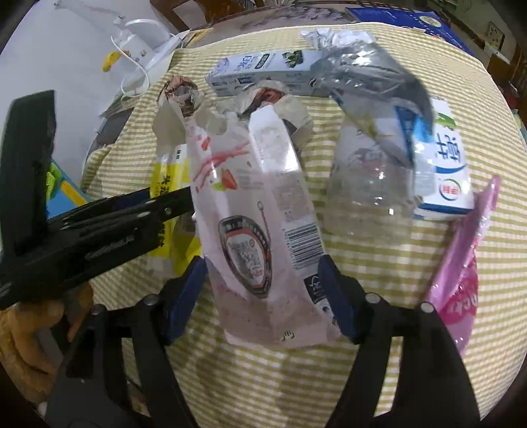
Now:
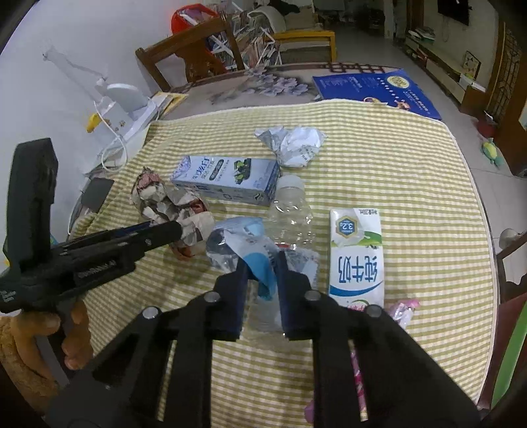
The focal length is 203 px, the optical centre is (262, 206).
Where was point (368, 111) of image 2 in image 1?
[407, 34]
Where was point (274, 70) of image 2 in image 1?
[303, 4]
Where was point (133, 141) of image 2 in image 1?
[156, 68]
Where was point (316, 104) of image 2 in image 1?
[355, 24]
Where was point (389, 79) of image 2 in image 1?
[421, 17]
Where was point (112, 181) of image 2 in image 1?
[132, 108]
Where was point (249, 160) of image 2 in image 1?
[299, 51]
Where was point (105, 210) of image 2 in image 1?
[124, 135]
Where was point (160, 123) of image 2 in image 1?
[186, 51]
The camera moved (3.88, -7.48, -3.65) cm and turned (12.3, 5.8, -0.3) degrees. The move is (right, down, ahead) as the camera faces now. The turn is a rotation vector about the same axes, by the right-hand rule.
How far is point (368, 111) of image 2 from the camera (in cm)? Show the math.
Same point in image 1: (407, 34)
Lens distortion: too large to triangulate
Depth by eye ≈ 29.2 cm
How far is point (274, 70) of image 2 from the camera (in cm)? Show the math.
Same point in image 1: (303, 4)
Lens distortion: too large to triangulate
Depth by eye ≈ 46.9 cm
